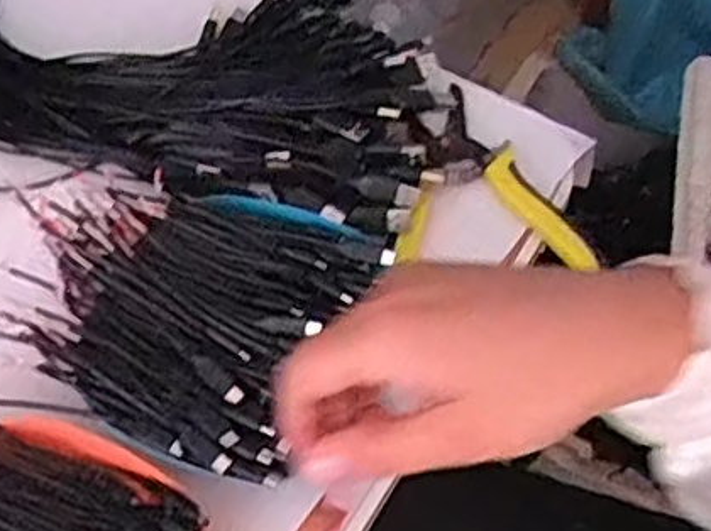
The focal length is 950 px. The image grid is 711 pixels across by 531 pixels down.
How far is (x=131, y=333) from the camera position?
44.2cm

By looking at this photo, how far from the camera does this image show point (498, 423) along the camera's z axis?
320 mm

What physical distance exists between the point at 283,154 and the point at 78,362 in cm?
15.2

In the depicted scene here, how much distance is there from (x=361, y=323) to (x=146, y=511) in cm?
14.6

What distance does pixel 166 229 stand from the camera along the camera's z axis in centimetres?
47.1

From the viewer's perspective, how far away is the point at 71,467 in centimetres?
42.0

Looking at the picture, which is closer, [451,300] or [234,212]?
[451,300]

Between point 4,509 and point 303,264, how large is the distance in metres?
0.171

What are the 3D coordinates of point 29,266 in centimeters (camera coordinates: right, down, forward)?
(-15.8, 0.0, 46.0)

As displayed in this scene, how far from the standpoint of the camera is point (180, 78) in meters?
0.533

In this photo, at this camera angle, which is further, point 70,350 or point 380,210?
point 380,210

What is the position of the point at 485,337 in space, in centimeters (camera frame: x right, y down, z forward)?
(4.3, 2.4, 31.5)

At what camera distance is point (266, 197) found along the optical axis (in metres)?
0.488

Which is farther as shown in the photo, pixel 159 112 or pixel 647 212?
pixel 647 212

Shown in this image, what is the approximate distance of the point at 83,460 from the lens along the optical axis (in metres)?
0.421

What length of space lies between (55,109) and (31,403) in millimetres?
184

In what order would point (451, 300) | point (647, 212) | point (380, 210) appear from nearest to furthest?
point (451, 300), point (380, 210), point (647, 212)

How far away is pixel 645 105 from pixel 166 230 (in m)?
0.616

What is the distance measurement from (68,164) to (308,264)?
0.155 m

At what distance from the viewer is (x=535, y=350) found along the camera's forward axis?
31.4 cm

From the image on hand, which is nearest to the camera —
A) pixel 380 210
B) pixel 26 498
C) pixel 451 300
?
pixel 451 300

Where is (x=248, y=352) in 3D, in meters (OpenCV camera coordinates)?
(-0.050, 0.040, 0.440)

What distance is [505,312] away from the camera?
0.320 metres
